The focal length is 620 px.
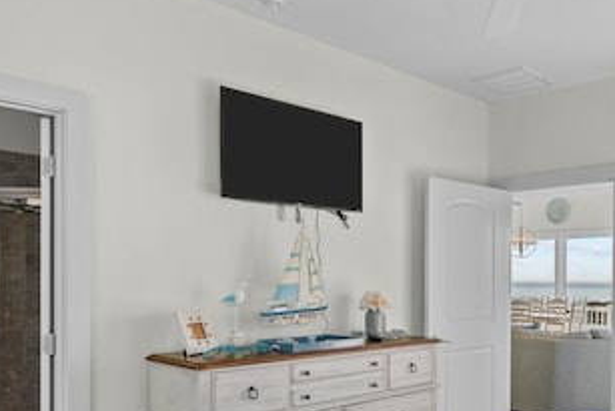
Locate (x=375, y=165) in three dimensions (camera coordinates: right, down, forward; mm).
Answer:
(443, -246, 3970)

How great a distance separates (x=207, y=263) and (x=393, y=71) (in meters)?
1.82

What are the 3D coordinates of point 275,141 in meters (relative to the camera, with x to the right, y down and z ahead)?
(-0.15, -0.33, 3.44)

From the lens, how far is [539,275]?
9197 mm

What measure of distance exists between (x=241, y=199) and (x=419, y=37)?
134 cm

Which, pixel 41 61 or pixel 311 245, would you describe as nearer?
pixel 41 61

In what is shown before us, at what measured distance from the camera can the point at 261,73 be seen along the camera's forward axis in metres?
3.50

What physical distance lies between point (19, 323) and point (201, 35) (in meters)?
2.54

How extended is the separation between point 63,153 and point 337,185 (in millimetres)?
1421

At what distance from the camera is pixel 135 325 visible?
2.93 m

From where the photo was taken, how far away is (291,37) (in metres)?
3.62

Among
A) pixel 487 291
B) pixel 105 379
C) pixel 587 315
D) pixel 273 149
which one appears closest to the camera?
pixel 105 379

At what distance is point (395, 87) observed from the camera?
4.13m

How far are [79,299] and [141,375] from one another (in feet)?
1.45

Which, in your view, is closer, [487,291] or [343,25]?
[343,25]

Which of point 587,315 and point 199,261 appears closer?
point 199,261

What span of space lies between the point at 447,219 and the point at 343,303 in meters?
0.97

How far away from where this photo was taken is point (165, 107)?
3.15 metres

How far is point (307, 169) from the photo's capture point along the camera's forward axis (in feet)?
11.6

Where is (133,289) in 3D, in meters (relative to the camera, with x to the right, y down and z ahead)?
(-0.76, 0.39, 2.95)

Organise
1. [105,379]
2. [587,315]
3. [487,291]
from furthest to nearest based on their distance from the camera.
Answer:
[587,315]
[487,291]
[105,379]

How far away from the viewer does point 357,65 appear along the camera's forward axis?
393cm

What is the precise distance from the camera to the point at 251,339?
328 centimetres
